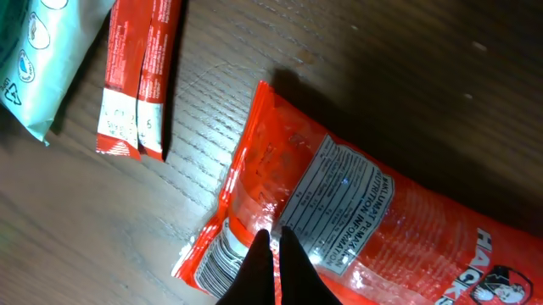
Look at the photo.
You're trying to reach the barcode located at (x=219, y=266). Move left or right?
left
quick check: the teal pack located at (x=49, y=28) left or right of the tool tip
left
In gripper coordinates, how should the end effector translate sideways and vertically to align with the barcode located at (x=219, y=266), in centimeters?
2.2 left, 2.5 down
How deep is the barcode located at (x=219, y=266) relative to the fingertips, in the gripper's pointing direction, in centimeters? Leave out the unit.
1.6
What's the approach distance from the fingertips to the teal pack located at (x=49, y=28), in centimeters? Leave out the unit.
3.5
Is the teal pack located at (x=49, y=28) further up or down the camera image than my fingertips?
up
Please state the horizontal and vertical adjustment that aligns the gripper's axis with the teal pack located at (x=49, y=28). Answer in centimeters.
7.9 left, 7.1 up
